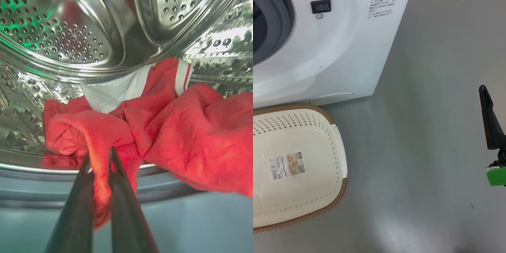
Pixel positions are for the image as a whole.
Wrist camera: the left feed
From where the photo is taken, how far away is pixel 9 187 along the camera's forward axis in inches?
4.90

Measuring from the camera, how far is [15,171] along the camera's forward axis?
0.133 metres

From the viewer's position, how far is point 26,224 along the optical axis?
0.113 metres

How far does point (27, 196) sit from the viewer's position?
0.126m

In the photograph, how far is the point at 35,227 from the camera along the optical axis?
0.374ft

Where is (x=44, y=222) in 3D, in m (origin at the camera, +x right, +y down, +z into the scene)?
(-0.062, 0.074, 0.119)

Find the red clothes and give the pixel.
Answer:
(192, 140)

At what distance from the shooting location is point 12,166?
13.4 cm

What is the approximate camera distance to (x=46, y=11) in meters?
0.289

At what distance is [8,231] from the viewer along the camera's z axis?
0.348ft
